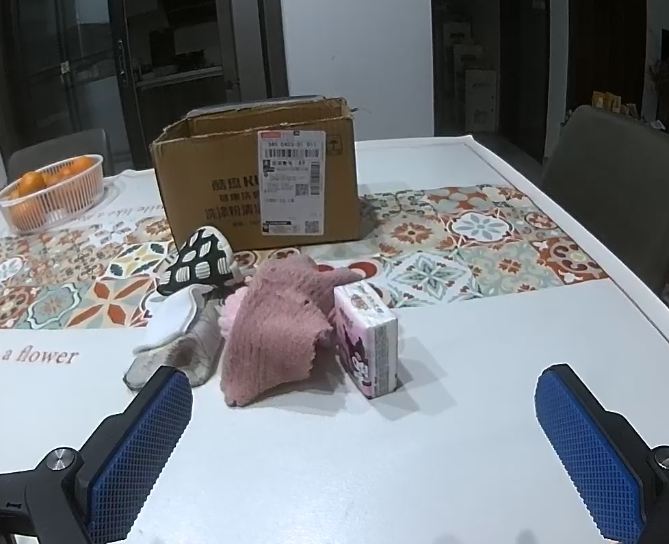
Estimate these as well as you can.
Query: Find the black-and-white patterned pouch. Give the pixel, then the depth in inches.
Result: x=200, y=265, 16 inches
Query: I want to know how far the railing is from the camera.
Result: not in the image
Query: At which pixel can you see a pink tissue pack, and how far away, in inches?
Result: x=368, y=340, 11 inches
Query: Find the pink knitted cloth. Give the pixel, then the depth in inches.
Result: x=281, y=325, 11 inches
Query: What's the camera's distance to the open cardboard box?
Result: approximately 18 inches
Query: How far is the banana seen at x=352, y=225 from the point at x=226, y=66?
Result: not found
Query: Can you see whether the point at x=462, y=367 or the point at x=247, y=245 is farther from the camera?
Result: the point at x=247, y=245
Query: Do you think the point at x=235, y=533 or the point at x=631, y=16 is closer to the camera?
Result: the point at x=235, y=533
